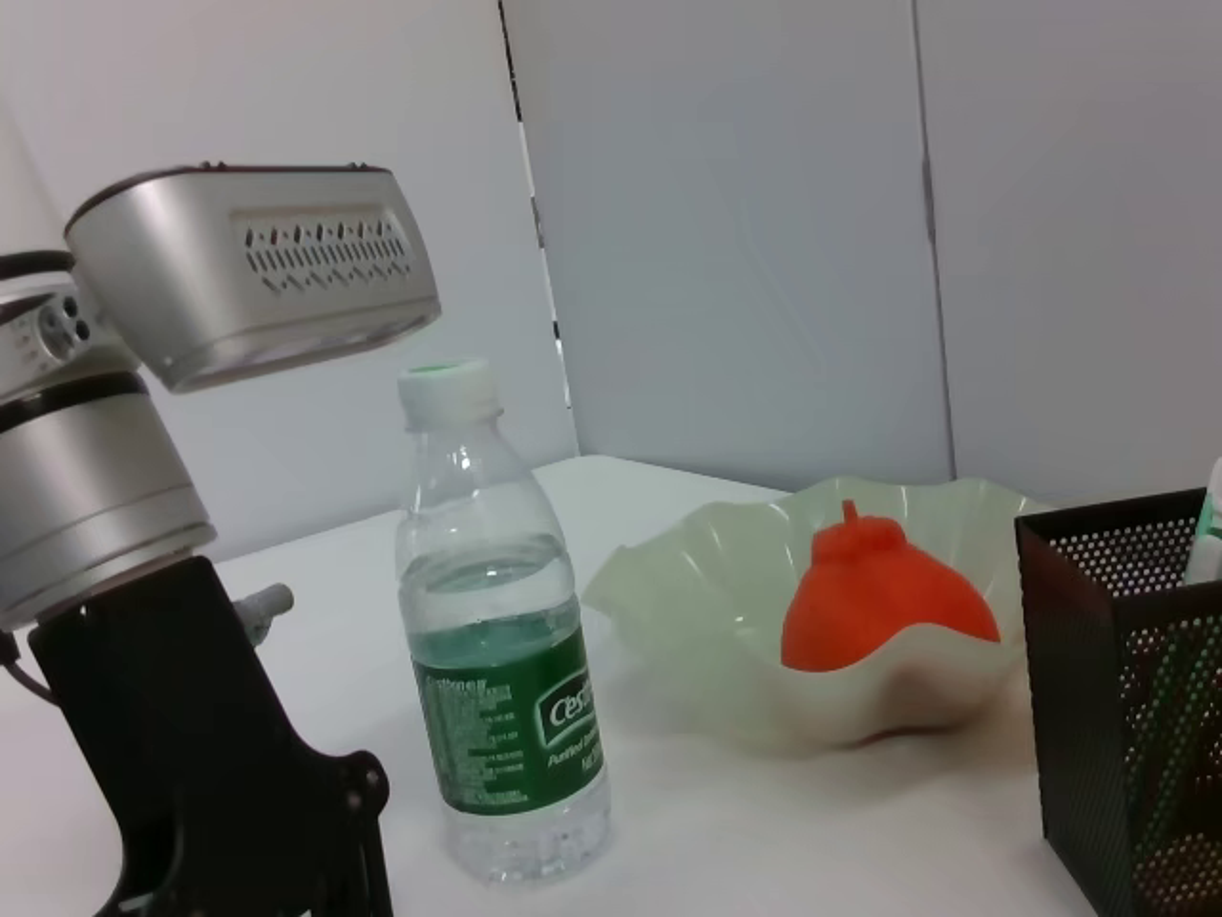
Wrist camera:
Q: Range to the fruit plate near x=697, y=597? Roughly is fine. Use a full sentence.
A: The estimated depth of the fruit plate near x=697, y=597 from the camera is 57cm.
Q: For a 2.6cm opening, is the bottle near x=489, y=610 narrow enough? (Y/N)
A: N.
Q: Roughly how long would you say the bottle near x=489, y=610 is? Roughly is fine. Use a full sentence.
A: The overall length of the bottle near x=489, y=610 works out to 18cm.
